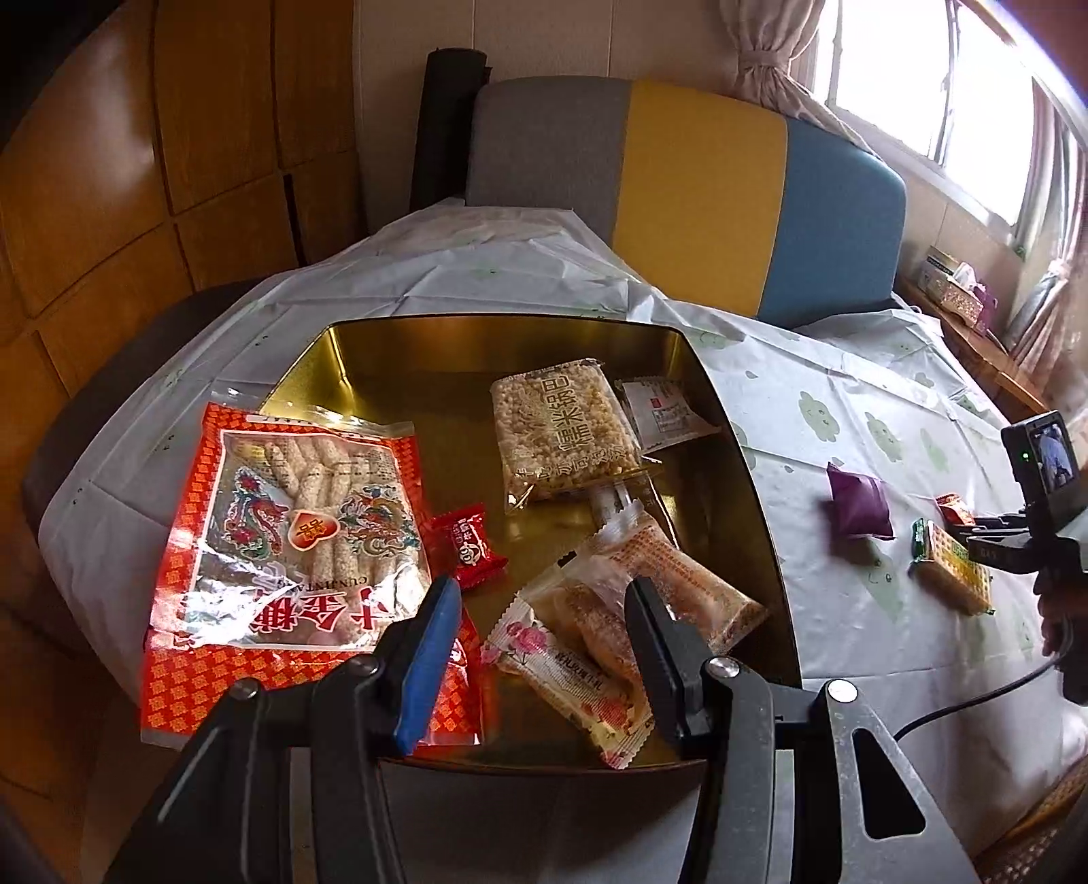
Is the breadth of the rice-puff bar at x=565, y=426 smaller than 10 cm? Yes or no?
yes
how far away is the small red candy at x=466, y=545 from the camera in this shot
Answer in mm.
about 196 mm
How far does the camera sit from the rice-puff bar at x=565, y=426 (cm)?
about 23.5 cm
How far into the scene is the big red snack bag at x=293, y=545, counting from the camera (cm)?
about 16.9 cm
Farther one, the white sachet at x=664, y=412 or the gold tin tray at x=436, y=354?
the gold tin tray
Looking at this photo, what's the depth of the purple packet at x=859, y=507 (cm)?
about 21.9 cm
